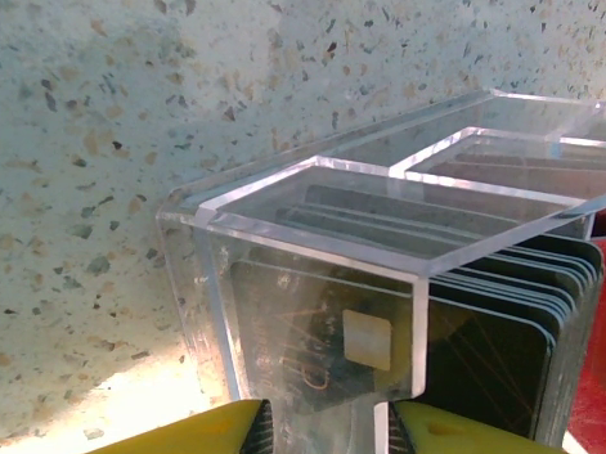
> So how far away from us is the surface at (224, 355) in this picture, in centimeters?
10.4cm
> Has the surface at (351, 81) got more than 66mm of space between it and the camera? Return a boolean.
True
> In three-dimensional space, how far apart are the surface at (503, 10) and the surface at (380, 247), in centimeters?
9.0cm
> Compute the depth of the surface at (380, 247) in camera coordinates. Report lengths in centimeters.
7.3cm
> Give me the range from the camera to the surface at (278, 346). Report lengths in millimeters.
94mm
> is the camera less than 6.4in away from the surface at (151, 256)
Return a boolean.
True
